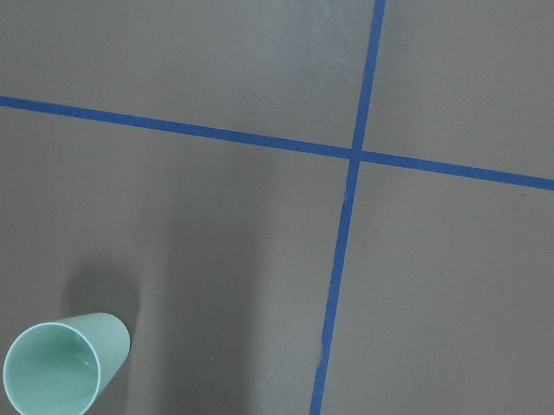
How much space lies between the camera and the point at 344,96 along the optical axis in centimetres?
38.9

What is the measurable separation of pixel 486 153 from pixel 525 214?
7.0cm

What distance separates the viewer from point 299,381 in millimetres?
382

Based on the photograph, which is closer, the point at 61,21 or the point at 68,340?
the point at 68,340

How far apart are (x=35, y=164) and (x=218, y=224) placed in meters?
0.19

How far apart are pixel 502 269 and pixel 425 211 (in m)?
0.09

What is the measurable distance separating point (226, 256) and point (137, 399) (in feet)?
0.53

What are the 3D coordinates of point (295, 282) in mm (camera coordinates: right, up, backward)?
(18, -74, -385)

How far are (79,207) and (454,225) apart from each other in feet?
1.20

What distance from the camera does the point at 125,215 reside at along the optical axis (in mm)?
390

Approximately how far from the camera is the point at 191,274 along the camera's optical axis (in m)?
0.39

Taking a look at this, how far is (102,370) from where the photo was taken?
0.31 m

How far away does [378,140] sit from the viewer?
38.7 centimetres

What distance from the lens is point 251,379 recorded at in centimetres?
38.3

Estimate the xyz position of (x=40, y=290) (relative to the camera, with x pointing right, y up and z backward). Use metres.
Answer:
(-0.231, -0.083, -0.389)

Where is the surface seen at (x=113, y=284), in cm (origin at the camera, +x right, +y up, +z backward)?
(-15.9, -7.6, -38.8)

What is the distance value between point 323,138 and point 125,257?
22.4 centimetres

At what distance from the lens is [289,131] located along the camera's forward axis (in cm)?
39.0

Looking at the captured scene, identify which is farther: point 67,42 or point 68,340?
point 67,42

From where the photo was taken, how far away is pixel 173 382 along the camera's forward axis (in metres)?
0.38
